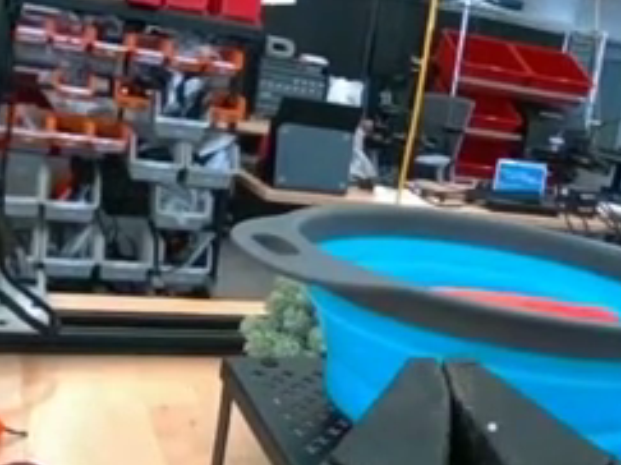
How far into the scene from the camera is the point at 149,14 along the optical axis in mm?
2409

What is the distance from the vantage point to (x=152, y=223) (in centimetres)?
248.4

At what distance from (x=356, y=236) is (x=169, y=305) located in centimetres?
53.3

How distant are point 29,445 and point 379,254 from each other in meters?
0.315

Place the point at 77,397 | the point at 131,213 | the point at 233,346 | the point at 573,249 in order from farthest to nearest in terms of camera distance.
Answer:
the point at 131,213
the point at 233,346
the point at 77,397
the point at 573,249

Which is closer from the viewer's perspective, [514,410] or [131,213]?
[514,410]

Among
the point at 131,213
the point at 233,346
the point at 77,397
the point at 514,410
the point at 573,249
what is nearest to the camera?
the point at 514,410

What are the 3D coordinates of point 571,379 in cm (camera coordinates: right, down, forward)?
(9.1, 5.1, 28.4)

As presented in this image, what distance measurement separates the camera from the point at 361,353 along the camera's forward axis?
318 mm

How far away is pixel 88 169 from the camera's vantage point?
96.26 inches

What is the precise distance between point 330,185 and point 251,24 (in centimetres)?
54.1

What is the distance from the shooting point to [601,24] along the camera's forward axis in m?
5.788

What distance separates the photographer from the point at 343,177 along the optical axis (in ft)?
8.374

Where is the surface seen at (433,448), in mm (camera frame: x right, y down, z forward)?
(12, 20, 76)

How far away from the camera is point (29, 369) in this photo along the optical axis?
724 mm

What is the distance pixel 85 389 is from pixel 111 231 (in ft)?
6.070

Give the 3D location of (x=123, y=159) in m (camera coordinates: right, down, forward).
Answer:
(-0.540, -0.210, 2.457)

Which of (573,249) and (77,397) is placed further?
(77,397)

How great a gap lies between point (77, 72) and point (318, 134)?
2.338 ft

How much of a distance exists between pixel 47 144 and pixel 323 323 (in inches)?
85.76

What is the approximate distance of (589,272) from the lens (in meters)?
0.429

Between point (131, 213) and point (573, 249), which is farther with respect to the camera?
point (131, 213)

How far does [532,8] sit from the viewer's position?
586.6 centimetres
